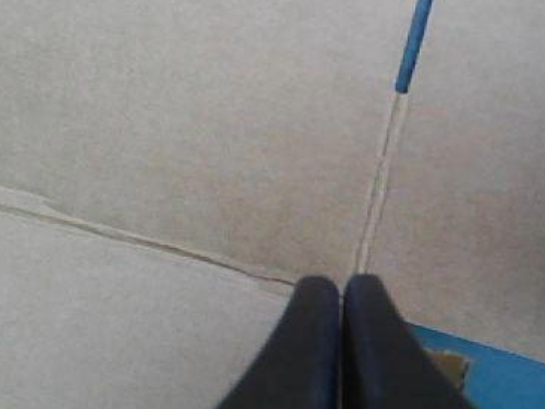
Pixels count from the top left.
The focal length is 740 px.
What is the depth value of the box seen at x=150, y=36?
Roughly 7.9 inches.
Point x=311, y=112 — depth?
Roughly 7.8 inches.
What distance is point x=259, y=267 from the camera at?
Roughly 8.2 inches.
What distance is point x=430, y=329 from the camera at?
Roughly 8.1 inches.
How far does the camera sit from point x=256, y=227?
Roughly 8.2 inches.
